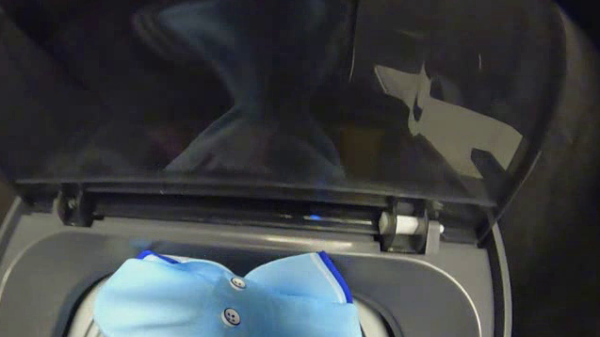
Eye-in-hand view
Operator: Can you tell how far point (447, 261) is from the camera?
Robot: 17.4 cm.
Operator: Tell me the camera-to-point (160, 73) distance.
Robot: 12.6 cm.
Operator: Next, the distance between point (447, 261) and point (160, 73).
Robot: 19.9 cm.
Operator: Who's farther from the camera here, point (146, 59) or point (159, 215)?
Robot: Point (159, 215).
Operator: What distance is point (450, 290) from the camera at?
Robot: 16.5 cm.
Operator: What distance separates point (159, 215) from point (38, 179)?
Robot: 10.6 cm.
